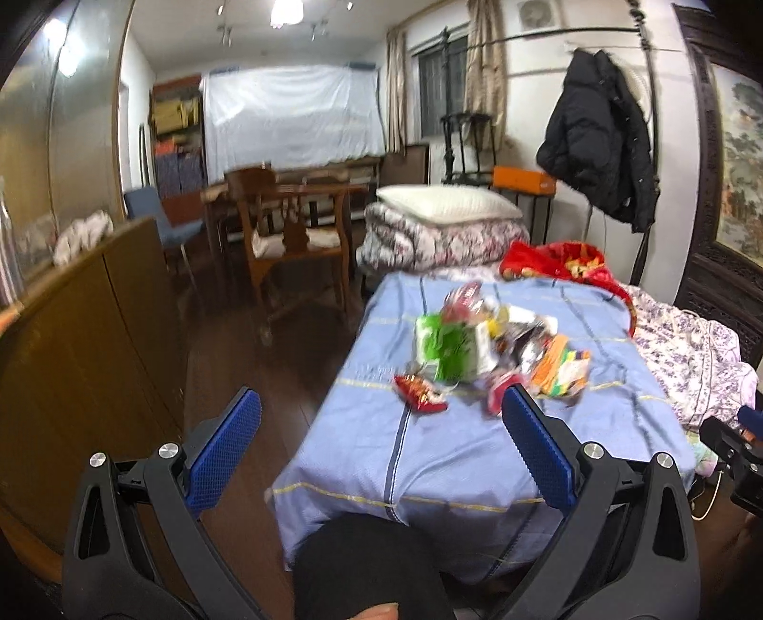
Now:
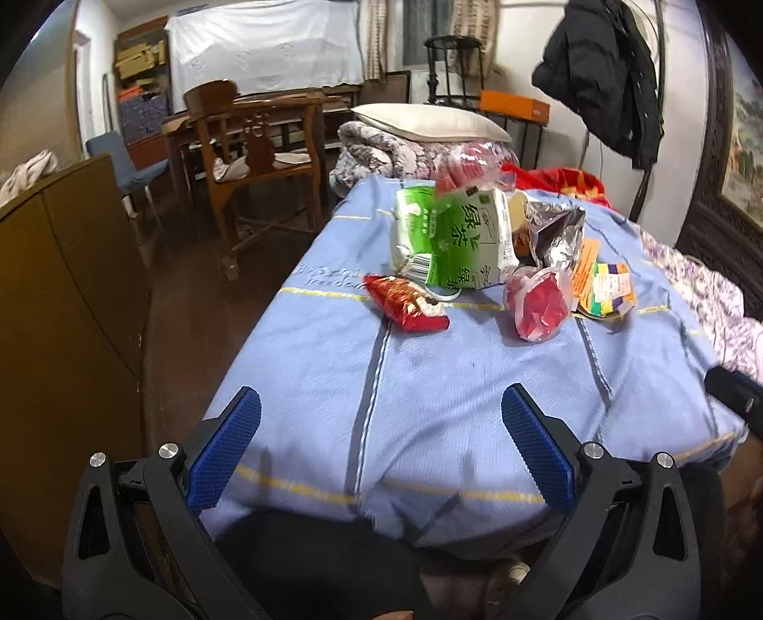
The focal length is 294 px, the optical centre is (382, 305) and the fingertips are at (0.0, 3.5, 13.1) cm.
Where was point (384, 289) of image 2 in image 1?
[407, 386]
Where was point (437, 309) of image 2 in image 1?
[440, 398]
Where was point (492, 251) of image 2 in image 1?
[475, 361]
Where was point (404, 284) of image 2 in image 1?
[420, 382]
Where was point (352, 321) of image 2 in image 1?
[387, 404]
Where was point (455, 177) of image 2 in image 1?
[454, 314]
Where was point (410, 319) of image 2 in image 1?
[423, 405]
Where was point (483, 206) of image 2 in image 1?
[470, 333]
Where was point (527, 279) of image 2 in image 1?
[497, 379]
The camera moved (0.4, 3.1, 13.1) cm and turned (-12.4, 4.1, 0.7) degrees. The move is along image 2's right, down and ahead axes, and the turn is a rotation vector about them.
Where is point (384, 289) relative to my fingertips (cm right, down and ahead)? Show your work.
Match in image 1: (407, 386)
Lens distortion: too large to triangulate
Depth by eye: about 21.4 cm
Right of the camera = (x - centre x) * depth / focal length = (384 - 382) * 21.4 / 294 = 0.1 cm
Down from the camera = (y - centre y) * depth / focal length = (289 - 305) * 21.4 / 294 = -1.2 cm
From the fingertips = (right, down, depth) - fingertips = (0.1, -1.2, 21.4) - (0.0, 3.5, 13.1) = (0.1, -4.7, 8.3) cm
If I closed now, would that point be between the fingertips? no
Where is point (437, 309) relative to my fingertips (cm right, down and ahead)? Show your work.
Match in image 1: (440, 398)
Lens distortion: too large to triangulate
Depth by eye: about 20.2 cm
Right of the camera = (x - centre x) * depth / focal length = (437 - 382) * 20.2 / 294 = 3.8 cm
Down from the camera = (y - centre y) * depth / focal length = (309 - 305) * 20.2 / 294 = 0.3 cm
From the fingertips = (right, down, depth) - fingertips = (3.8, 0.3, 20.2) - (0.0, 3.5, 13.1) = (3.8, -3.2, 7.1) cm
If I closed now, would that point be between the fingertips? no
